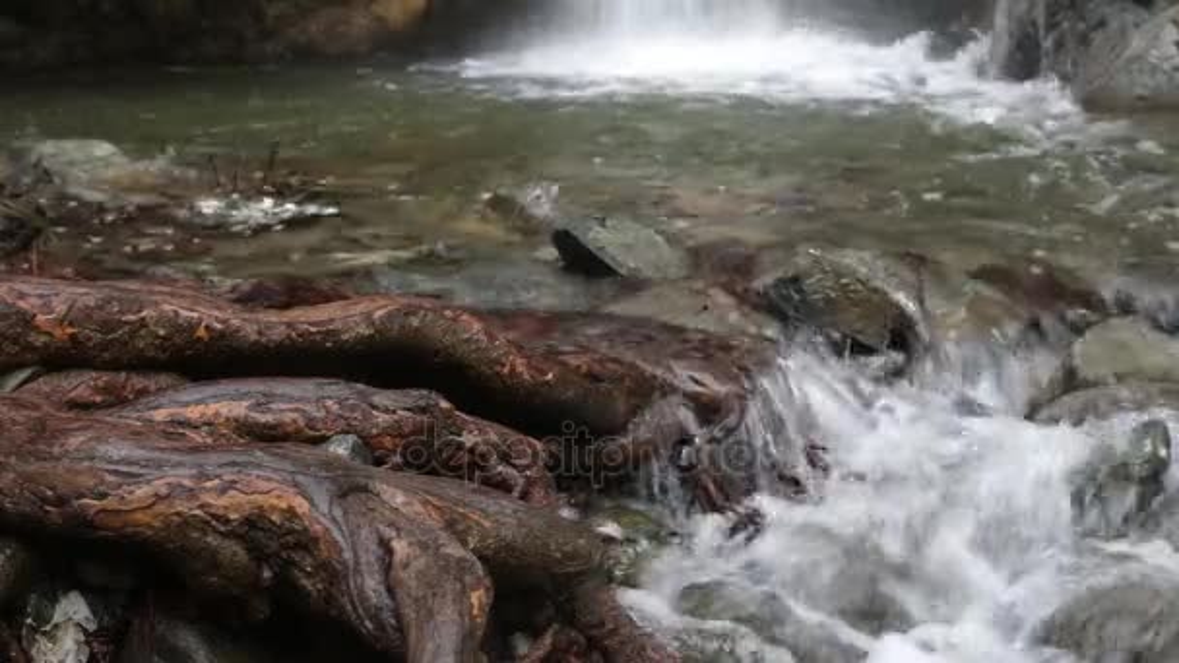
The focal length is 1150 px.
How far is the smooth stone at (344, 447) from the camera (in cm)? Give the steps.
Endpoints: (321, 444), (372, 463)
True size ≈ 21.5 cm
Apparent size = √((372 − 321)² + (463 − 444)²) = 54 px
Depth = focal length × true size ÷ apparent size = 1150 × 21.5 ÷ 54 = 457.9 cm
